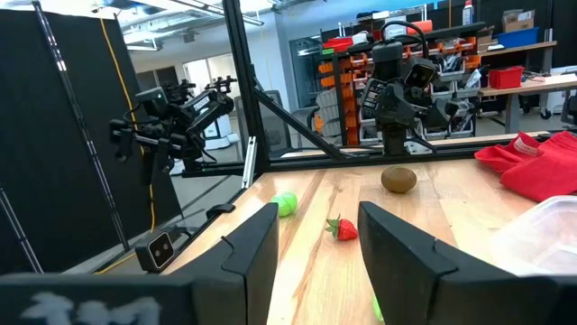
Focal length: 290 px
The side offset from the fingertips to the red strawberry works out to 7.0 cm to the right.
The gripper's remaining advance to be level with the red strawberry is 27.7 cm.
